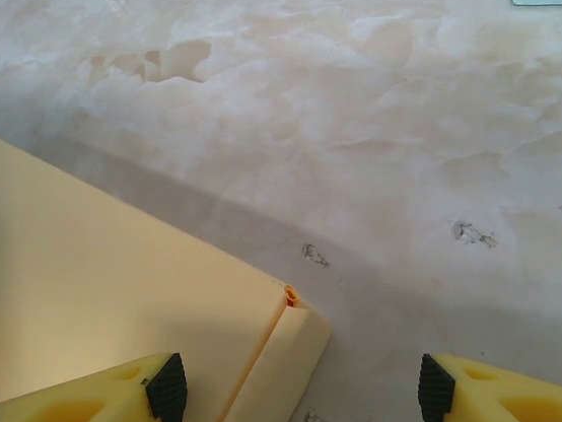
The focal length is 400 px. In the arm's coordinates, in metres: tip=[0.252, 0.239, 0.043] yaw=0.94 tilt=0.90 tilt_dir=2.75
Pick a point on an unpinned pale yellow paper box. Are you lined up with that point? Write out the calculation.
Unpinned pale yellow paper box: at (92, 286)
Spot straight below the gripper: (335, 380)
Offset right in the image: about -0.060 m
Offset up in the image: about 0.024 m
Image right, in the arm's axes = (cos(yaw), sin(yaw)) = (cos(0.94), sin(0.94)) = (0.590, 0.808)
Image up, in the arm's axes = (-sin(yaw), cos(yaw)) = (-0.808, 0.590)
Move = offset right * image right + offset up * image up = -0.060 * (0.590, 0.808) + 0.024 * (-0.808, 0.590) = (-0.055, -0.034) m
Target = tip + move = (0.252, 0.239) + (-0.055, -0.034) = (0.197, 0.205) m
Length of the move = sqrt((-0.055)^2 + (-0.034)^2) = 0.065 m
Lined up (within 0.02 m)? 0.065 >= 0.02, so no
